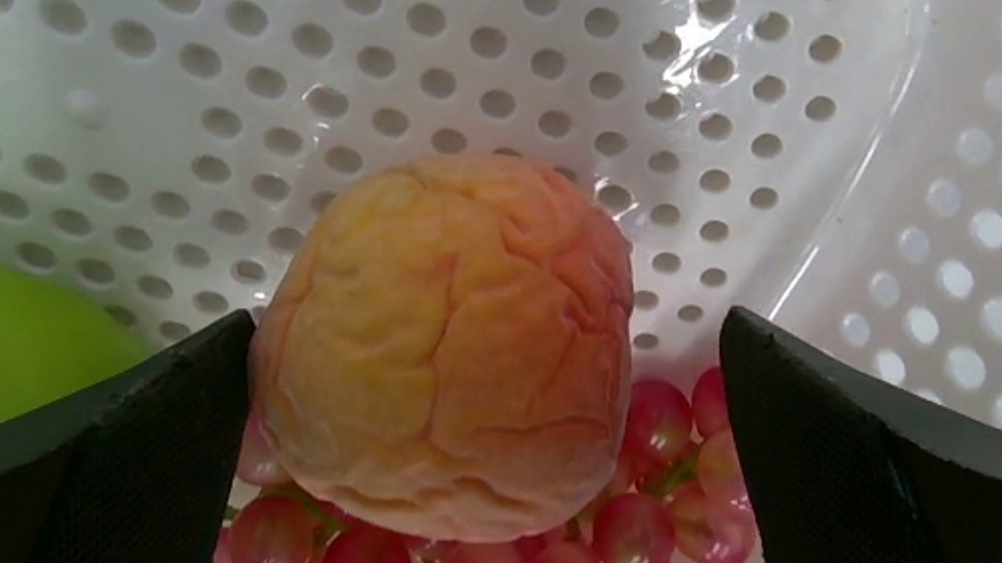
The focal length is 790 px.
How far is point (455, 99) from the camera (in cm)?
14.7
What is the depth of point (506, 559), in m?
0.150
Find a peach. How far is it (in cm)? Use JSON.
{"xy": [441, 357], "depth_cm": 10.5}
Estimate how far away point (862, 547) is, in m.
0.093
